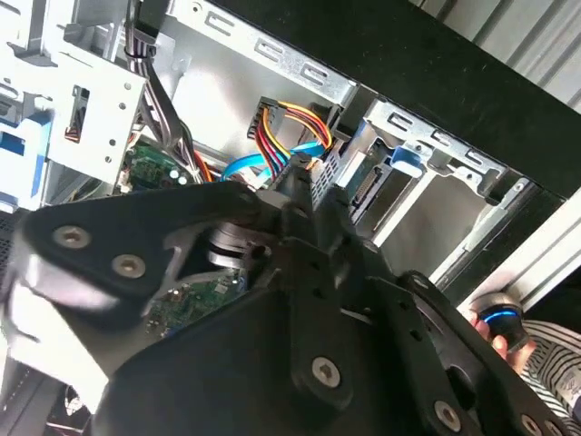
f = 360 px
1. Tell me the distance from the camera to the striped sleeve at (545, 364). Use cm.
74.0 cm
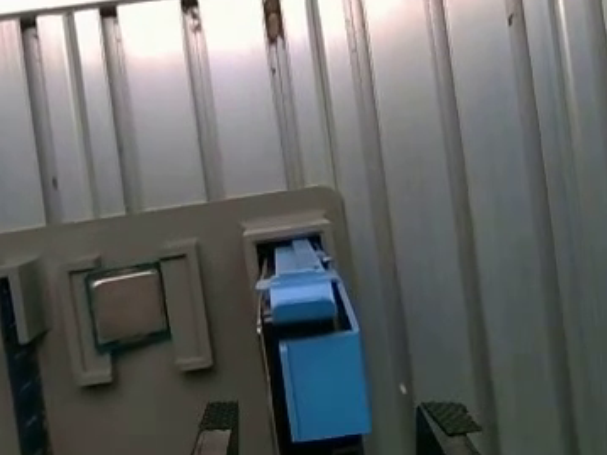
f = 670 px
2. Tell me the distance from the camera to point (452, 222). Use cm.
33.6 cm
